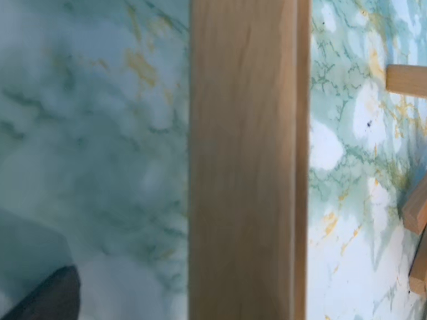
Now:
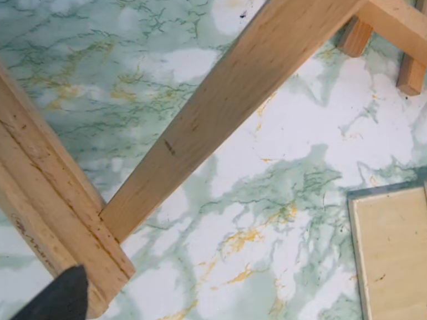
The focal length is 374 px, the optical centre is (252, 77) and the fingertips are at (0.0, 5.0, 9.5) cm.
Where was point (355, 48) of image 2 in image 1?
[419, 224]
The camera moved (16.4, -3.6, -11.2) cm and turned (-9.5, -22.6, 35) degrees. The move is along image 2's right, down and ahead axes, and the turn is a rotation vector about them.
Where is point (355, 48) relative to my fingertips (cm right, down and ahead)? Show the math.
Same point in image 1: (419, 224)
Lens distortion: small
Without the rotation = (419, 224) rotated by (9.5, 22.6, -35) degrees = (691, -14)
Shift in x = 691 - 355 = 336 px
Pixels from centre = 691 - 252 = 439 px
Depth = (focal length * move right - pixels from centre * move ahead) / shift = (374 * 16.4 - 439 * (-11.2)) / 336 = (6133.6 - (-4916.8)) / 336 = 11050.4 / 336 = 32.9 cm
Right of the camera ~ 9.1 cm
Down from the camera ~ -2.3 cm
Offset = (right, down, depth) - fingertips = (9.1, -2.3, 32.9) - (0.0, 5.0, 9.5) = (9.1, -7.3, 23.4) cm
Is that point where the fingertips would close? no
